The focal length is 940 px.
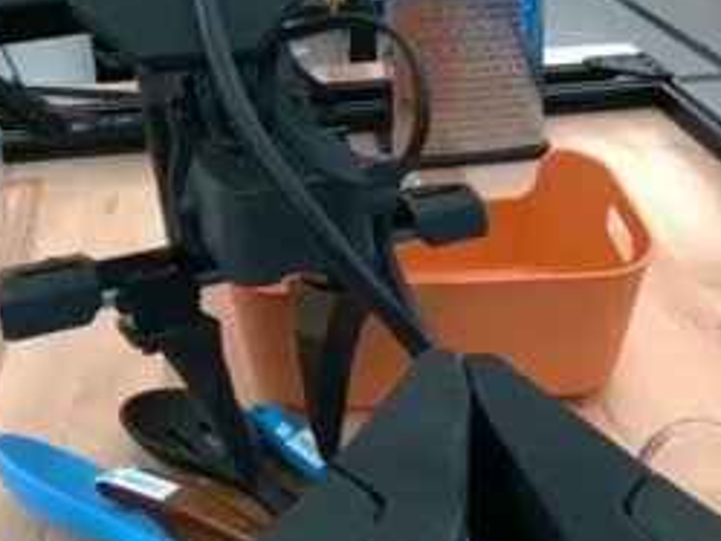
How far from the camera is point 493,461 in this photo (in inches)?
3.34

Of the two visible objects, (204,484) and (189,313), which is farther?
(204,484)

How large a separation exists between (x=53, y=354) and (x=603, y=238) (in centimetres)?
30.9

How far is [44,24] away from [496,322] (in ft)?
2.455

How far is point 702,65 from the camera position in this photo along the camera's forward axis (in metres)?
3.273

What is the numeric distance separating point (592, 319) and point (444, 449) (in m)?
0.381

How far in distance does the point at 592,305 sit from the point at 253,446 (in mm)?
174

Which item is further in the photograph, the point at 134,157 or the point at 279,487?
the point at 134,157

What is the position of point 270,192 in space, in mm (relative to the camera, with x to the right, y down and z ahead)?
(-26, -23, 279)

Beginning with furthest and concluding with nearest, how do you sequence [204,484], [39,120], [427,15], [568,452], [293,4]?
[39,120], [427,15], [204,484], [293,4], [568,452]

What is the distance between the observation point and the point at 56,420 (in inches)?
18.38

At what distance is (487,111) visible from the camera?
707 mm

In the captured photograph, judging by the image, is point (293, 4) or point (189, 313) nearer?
point (293, 4)

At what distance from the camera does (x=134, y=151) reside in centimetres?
75.5

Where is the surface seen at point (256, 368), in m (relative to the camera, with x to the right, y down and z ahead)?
(-0.050, 0.047, 0.457)

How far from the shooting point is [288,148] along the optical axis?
298 mm

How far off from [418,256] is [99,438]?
205mm

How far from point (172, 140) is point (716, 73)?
319.6cm

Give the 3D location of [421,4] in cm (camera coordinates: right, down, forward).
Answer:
(4.3, -18.9, 66.1)

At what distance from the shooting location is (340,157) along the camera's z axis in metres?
0.298

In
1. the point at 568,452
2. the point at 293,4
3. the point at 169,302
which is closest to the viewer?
the point at 568,452

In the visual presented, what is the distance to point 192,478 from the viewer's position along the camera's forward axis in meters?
0.401

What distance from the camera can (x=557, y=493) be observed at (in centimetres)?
7.2
